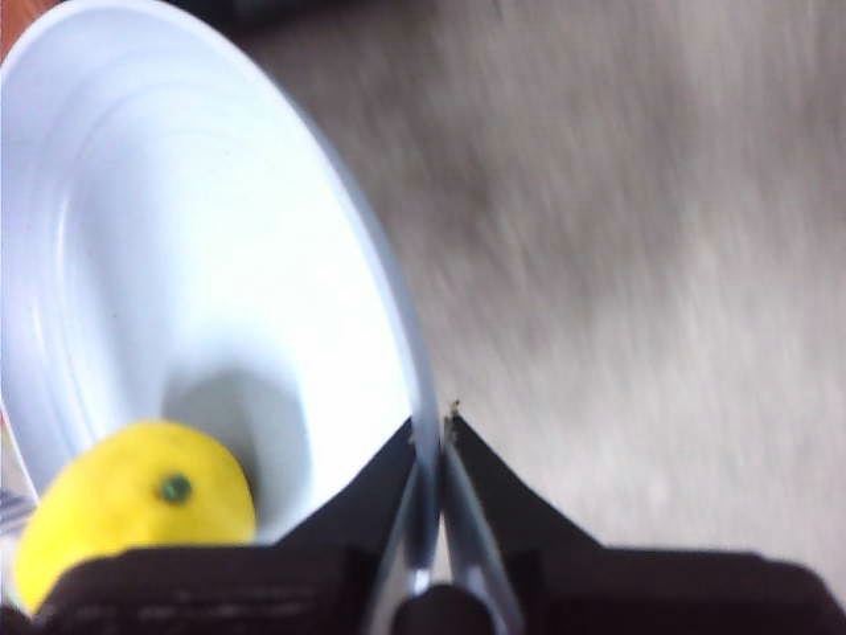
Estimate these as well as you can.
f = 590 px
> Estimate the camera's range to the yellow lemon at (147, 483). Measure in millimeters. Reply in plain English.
166 mm or so.
